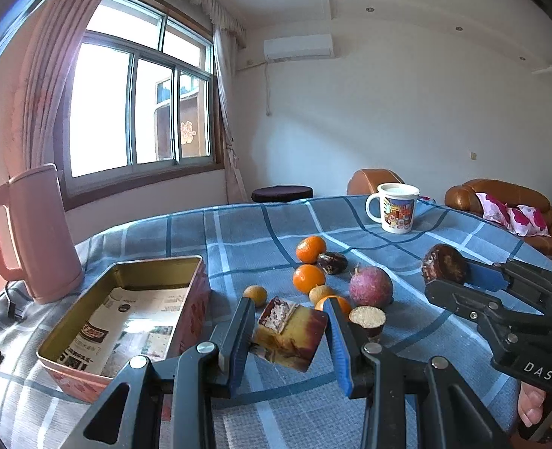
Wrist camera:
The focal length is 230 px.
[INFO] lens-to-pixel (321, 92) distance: 2.29 m
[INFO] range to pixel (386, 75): 2.03 m
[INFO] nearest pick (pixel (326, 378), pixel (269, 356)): Pixel (269, 356)
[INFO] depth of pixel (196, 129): 2.16 m
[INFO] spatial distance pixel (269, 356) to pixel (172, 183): 1.81 m
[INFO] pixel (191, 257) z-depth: 0.28 m
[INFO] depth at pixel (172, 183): 1.66 m
